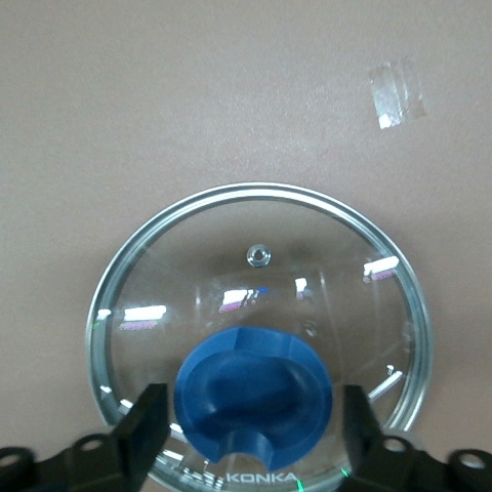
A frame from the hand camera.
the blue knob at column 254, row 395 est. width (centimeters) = 7
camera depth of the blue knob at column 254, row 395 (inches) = 6
